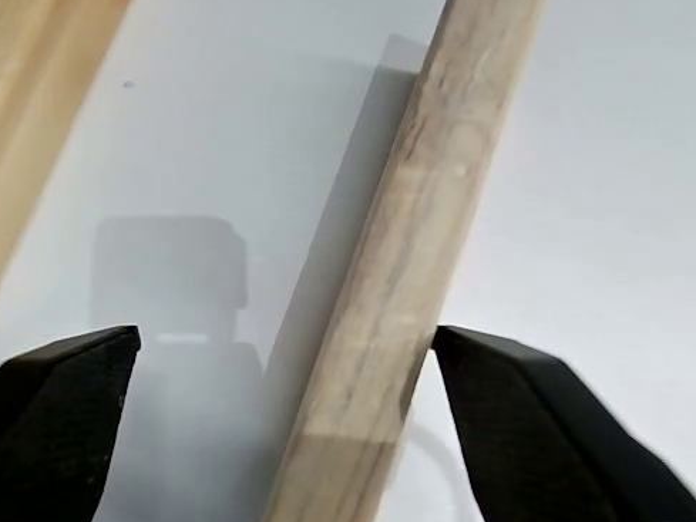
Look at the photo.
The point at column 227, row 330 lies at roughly twelve centimetres from the camera.
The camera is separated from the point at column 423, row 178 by eleven centimetres.
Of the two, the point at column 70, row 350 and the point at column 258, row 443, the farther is the point at column 258, row 443.
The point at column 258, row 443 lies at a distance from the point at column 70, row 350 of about six centimetres.
